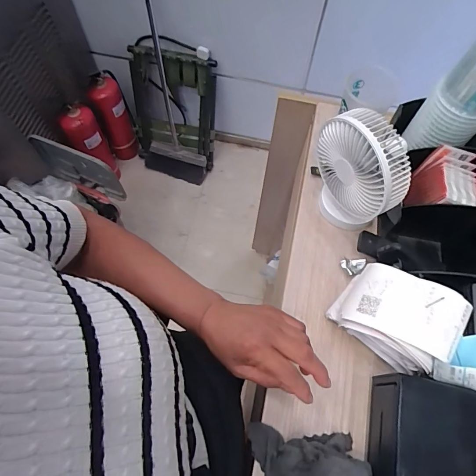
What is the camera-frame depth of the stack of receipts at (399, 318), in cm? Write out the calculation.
Opposite edges: (353, 277), (453, 354)
True size across the line of sight ≈ 17.1 cm
Size in the image = √((453 − 353)² + (354 − 277)²) = 126 px
Focal length ≈ 350 px
Distance from the camera = focal length × true size ÷ size in the image = 350 × 17.1 ÷ 126 = 47.5 cm
